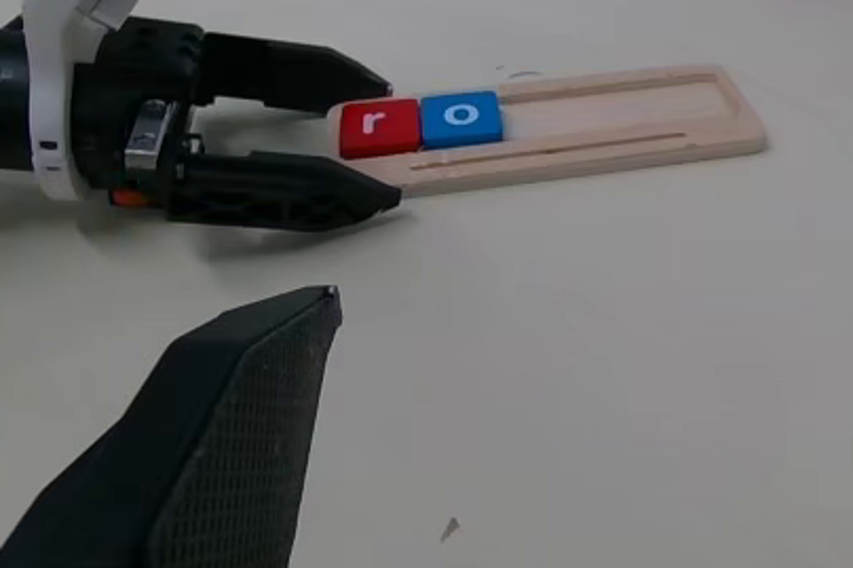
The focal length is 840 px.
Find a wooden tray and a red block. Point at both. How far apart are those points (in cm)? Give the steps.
Wooden tray: at (653, 117), depth ≈ 34.2 cm
Red block: at (374, 127), depth ≈ 32.8 cm
Gap across the image ≈ 11.1 cm
Depth gap = 34.2 − 32.8 = 1.4 cm
Distance = √(gap across the image² + depth gap²) = √(11.1² + 1.4²) = 11.2 cm
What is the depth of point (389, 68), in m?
0.374
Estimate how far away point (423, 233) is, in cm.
29.1
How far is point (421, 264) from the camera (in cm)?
27.8
